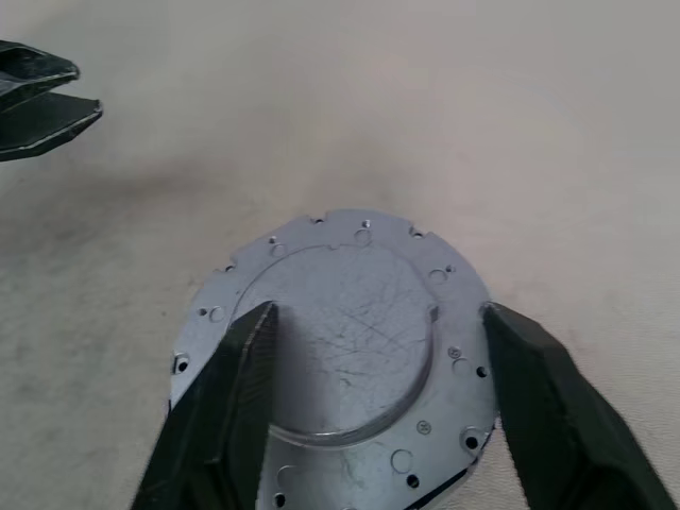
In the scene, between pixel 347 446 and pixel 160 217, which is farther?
pixel 160 217

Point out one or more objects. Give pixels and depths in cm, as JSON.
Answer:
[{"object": "lid", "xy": [340, 339], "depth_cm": 9.8}]

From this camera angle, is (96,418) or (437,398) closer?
(437,398)

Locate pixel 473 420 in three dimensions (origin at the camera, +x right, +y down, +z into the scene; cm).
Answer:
(2.9, 3.5, 8.7)

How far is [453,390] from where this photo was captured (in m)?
0.09

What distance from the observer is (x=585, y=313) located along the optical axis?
0.14 meters

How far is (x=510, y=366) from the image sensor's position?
8.5cm

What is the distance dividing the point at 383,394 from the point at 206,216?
5.30 inches

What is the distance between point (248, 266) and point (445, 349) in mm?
56

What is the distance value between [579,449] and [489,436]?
0.083 feet

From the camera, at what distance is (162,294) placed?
17.8 cm

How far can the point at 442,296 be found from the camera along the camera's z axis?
0.10 meters

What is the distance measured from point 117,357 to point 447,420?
0.14m

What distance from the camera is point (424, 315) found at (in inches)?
3.93

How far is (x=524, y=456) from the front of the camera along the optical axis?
0.08 metres

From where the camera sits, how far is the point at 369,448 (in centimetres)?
8.5

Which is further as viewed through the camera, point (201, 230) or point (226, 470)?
point (201, 230)

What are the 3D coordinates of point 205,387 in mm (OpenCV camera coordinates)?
(-22, 23, 71)
